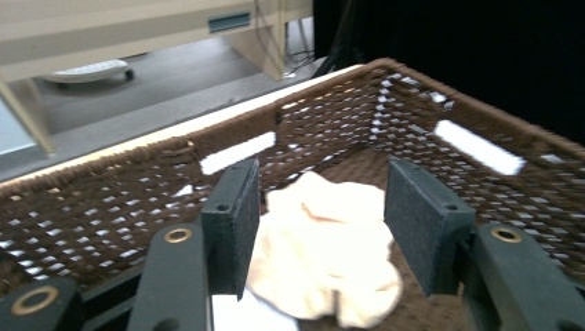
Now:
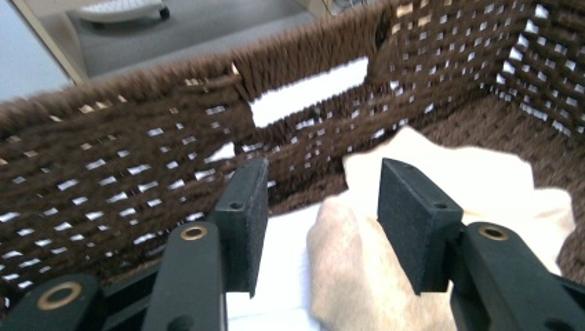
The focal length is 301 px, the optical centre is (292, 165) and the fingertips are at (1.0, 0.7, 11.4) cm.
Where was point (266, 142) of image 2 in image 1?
[212, 184]
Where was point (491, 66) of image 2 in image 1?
[364, 129]
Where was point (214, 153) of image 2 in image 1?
[178, 191]
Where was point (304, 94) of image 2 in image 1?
[234, 154]
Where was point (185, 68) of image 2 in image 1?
[164, 145]
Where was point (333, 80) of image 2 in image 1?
[251, 145]
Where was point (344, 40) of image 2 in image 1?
[254, 124]
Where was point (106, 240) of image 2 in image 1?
[106, 251]
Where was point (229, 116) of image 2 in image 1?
[188, 169]
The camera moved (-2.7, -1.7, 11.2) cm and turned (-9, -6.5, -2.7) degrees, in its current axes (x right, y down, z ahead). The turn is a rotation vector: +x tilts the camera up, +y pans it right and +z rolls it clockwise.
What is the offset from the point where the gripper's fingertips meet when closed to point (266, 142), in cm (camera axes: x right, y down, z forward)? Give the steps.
Same point in image 1: (212, 184)
Lens distortion: small
With the camera's turn undone = (212, 184) rotated by (9, 6.5, 2.7) degrees = (248, 134)
Shift in x = 248 - 266 = -18 px
Pixels from centre = 248 - 292 = -44 px
Depth = (focal length · move right - pixels from centre · move ahead) / shift = (301 · (-2.7) - (-44) · 11.2) / (-18) = (-812.7 - (-492.8)) / (-18) = -319.9 / (-18) = 17.8 cm
Right of the camera = (x - centre x) · depth / focal length = (266 - 292) · 17.8 / 301 = -1.5 cm
Down from the camera = (y - centre y) · depth / focal length = (142 - 165) · 17.8 / 301 = -1.4 cm
Offset = (right, down, depth) - fingertips = (-1.5, -1.4, 17.8) - (1.0, 0.7, 11.4) = (-2.5, -2.1, 6.4) cm
Between the fingers? no
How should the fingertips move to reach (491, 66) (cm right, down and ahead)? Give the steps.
Same point in image 1: (364, 129)
Lens distortion: small
With the camera's turn undone = (364, 129) rotated by (9, 6.5, 2.7) degrees = (407, 82)
Shift in x = 407 - 491 = -84 px
Pixels from centre = 407 - 292 = 115 px
Depth = (focal length · move right - pixels from centre · move ahead) / shift = (301 · (-2.7) - 115 · 11.2) / (-84) = (-812.7 - 1288) / (-84) = -2100.7 / (-84) = 25.0 cm
Right of the camera ≈ 16.7 cm
Down from the camera ≈ -8.3 cm
Offset = (right, down, depth) - fingertips = (16.7, -8.3, 25.0) - (1.0, 0.7, 11.4) = (15.7, -9.0, 13.6) cm
Between the fingers? no
